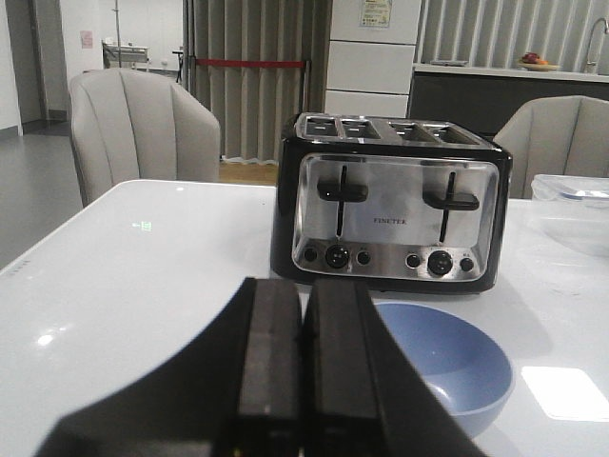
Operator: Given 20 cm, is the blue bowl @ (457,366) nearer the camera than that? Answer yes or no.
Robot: no
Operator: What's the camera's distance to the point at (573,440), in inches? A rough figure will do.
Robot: 14 in
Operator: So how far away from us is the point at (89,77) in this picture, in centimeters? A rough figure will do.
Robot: 141 cm
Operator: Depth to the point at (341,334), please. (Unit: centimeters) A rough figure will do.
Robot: 9 cm
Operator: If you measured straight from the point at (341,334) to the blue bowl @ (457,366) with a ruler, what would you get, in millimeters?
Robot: 337 mm
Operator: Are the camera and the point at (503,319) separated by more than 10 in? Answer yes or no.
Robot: yes
